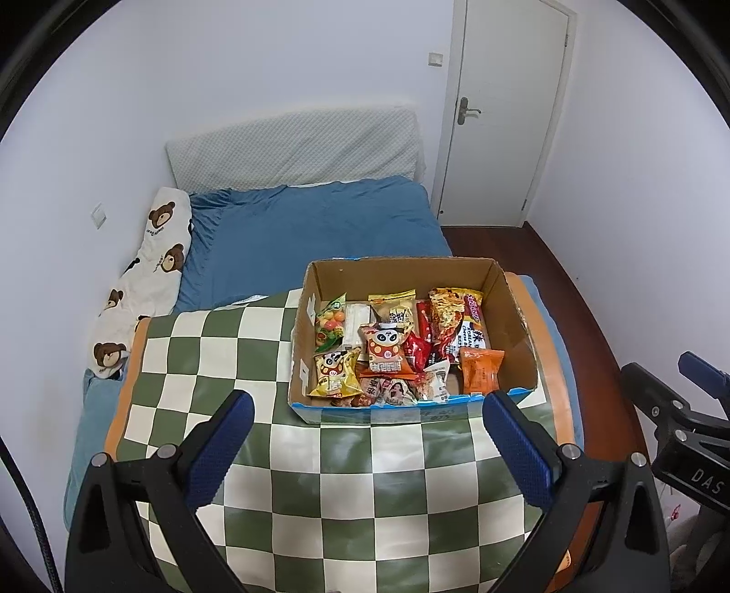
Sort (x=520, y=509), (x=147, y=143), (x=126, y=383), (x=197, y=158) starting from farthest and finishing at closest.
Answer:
(x=197, y=158)
(x=147, y=143)
(x=126, y=383)
(x=520, y=509)

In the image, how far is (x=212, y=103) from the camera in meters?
1.039

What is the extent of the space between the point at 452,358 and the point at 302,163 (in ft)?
4.409

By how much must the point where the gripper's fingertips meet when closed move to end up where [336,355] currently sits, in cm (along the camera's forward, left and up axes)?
(31.5, 4.4, -4.2)

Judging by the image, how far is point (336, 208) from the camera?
4.214ft

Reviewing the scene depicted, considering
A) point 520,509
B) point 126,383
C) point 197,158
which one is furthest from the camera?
point 197,158

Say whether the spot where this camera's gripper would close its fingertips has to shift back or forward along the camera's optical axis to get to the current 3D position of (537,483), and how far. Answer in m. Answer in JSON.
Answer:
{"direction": "back", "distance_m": 0.068}

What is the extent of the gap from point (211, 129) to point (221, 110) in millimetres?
122

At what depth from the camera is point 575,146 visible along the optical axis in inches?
47.87

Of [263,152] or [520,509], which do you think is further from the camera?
[263,152]

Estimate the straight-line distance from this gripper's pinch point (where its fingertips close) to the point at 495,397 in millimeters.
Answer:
60

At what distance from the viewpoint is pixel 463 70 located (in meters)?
1.105

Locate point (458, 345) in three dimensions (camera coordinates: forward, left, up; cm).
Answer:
(44.5, -15.3, -6.4)

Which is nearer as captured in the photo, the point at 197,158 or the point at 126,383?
the point at 126,383

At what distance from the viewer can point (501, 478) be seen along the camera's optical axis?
346 mm

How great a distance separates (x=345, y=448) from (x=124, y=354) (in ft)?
2.872

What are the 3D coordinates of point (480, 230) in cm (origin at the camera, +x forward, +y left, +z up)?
(194.7, -86.0, 56.7)

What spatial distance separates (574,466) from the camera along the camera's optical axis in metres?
0.057

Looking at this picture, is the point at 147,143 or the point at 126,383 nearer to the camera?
the point at 126,383

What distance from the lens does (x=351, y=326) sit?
0.483 meters

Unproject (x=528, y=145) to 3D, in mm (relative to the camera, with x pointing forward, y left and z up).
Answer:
(1455, -1102, 1083)

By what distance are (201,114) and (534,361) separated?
170.0 centimetres

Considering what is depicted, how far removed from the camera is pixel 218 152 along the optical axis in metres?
1.212

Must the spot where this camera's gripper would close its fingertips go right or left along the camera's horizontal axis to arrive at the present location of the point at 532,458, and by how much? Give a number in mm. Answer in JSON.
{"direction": "right", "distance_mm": 53}

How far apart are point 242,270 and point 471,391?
36.98 inches

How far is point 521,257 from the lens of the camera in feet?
5.861

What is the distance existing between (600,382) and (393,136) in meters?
1.825
